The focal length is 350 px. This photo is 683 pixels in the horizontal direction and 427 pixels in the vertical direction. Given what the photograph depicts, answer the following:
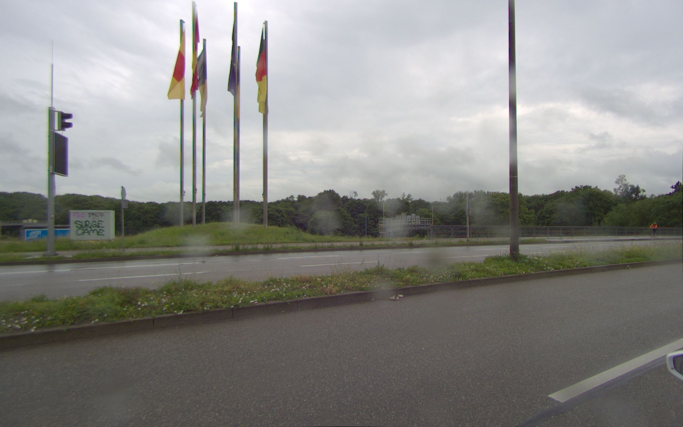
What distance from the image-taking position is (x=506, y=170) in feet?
31.7

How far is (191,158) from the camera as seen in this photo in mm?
30145

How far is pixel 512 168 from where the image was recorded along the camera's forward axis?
31.5 feet

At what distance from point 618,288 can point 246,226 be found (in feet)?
88.5

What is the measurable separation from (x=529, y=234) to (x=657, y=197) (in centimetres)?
5268

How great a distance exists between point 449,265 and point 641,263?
7.73 meters

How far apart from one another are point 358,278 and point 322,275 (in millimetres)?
704

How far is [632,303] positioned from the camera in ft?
19.8

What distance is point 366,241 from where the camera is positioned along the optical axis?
21.6 m

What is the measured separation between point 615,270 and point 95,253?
19.0 m

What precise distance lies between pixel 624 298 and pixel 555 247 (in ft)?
17.5

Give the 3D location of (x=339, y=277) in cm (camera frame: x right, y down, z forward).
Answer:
(-9, 112, 663)

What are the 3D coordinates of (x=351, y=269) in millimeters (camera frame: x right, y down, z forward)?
(171, 1114, 7560)

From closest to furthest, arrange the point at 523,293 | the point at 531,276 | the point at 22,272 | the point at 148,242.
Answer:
the point at 523,293
the point at 531,276
the point at 22,272
the point at 148,242

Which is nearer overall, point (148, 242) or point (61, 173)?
point (61, 173)

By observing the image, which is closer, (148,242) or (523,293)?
(523,293)

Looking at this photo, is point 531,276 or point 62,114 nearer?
point 531,276

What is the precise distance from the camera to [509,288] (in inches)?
280

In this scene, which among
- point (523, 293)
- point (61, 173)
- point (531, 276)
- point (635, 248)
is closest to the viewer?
point (523, 293)

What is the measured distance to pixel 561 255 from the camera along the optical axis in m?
10.1

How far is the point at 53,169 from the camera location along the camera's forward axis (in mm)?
14909

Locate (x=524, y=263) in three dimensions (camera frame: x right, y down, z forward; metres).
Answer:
(4.63, 1.18, 9.00)

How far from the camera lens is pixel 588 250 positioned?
38.5 ft
